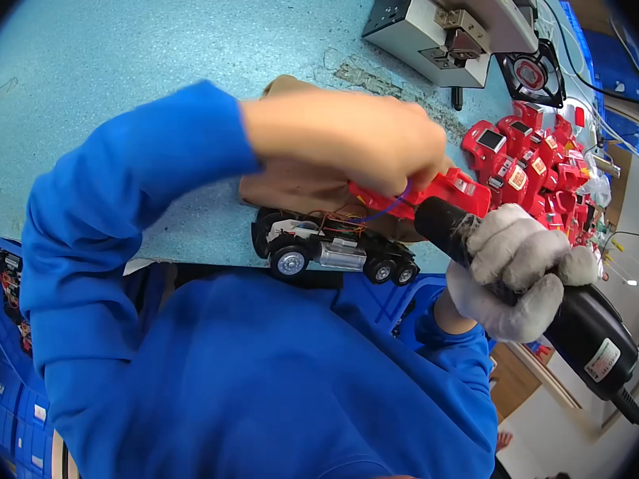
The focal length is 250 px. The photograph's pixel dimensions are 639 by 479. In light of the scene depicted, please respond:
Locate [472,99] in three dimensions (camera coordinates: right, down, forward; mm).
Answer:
(236, -216, 279)

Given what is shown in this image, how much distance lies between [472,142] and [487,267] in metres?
0.28

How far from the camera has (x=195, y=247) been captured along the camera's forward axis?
0.803 feet

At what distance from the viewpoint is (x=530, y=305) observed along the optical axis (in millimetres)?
84

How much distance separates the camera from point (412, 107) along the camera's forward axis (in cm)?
13.4

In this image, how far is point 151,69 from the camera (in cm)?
14.8

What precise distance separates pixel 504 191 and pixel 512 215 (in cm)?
26.5

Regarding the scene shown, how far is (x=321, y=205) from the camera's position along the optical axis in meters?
0.25

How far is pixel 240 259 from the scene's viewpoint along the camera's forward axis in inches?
10.69

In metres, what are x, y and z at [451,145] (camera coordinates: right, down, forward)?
(0.192, -0.138, 0.303)

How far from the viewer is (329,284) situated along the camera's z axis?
356 millimetres

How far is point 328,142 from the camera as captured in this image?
100mm

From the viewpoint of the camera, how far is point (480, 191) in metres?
0.21

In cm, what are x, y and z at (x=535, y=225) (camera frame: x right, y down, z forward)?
(12.3, -0.9, 10.0)
